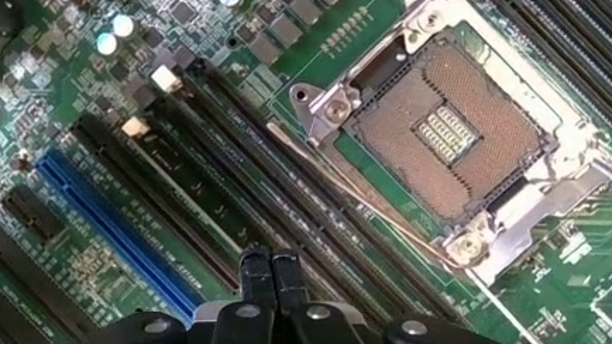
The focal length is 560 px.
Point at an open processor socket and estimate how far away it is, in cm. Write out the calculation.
Location: (454, 120)
Edge pixels: (369, 51), (539, 221)
Size in the image = √((539 − 369)² + (221 − 51)²) = 240 px
Physical size ≈ 8.4 cm
Distance from the camera = focal length × physical size ÷ size in the image = 560 × 8.4 ÷ 240 = 19.6 cm
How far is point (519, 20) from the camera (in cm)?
19.4
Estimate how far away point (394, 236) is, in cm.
21.0
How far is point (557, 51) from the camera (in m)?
0.20
